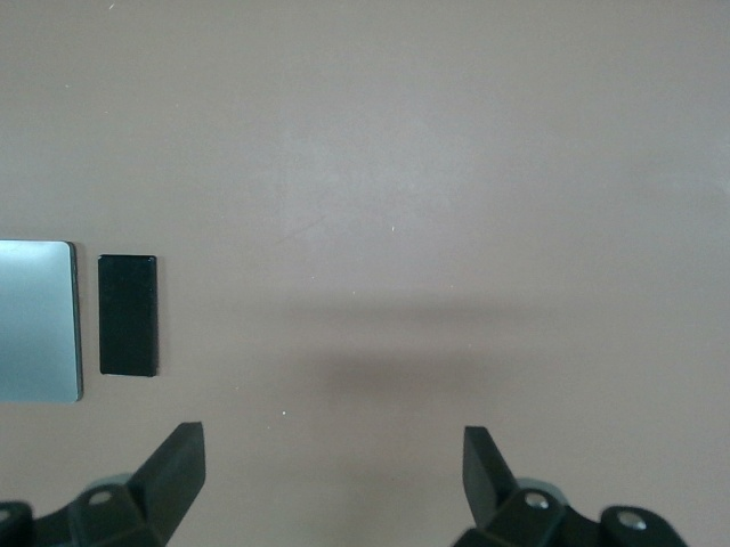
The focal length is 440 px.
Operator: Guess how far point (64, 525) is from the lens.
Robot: 10.2 cm.
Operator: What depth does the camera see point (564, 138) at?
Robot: 53.4 cm.
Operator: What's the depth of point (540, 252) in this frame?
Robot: 54.8 cm.
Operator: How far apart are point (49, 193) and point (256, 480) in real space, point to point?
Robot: 45.9 cm.
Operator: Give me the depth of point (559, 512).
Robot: 10.1 cm.
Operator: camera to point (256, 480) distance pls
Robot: 58.6 cm.
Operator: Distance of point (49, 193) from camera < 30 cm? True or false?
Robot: False.
